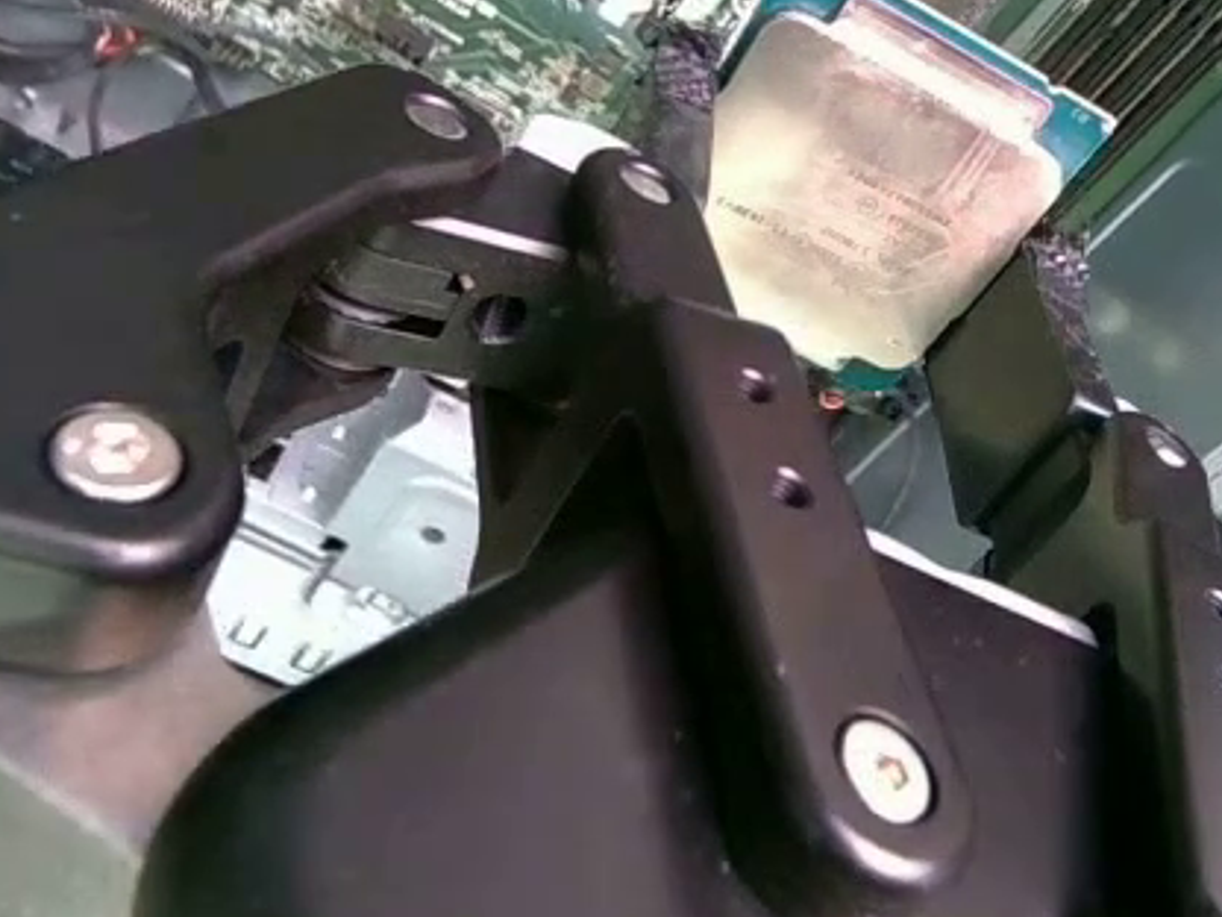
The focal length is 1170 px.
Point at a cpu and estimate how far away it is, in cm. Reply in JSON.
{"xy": [885, 174], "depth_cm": 14.1}
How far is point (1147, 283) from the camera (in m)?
0.305
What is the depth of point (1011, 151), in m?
0.138
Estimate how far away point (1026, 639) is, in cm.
8.9
